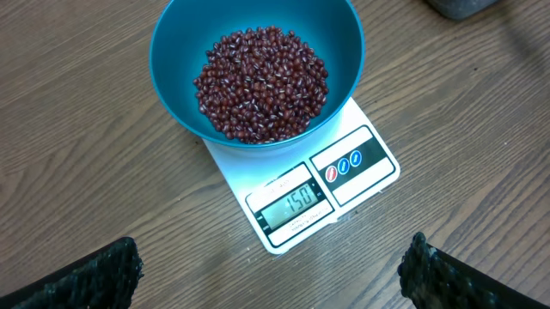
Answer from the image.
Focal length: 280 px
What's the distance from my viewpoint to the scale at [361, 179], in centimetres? 26.9
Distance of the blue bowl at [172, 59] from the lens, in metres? 0.241
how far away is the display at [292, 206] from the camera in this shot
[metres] 0.265
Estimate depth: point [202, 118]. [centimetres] 25.6
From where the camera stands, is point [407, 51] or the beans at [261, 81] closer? beans at [261, 81]
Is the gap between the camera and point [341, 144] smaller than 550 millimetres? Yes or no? yes
